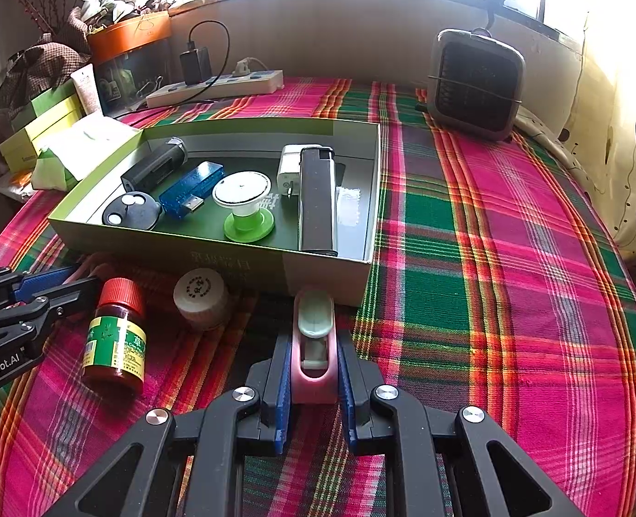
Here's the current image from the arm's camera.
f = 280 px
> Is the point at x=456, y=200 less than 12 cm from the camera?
Nope
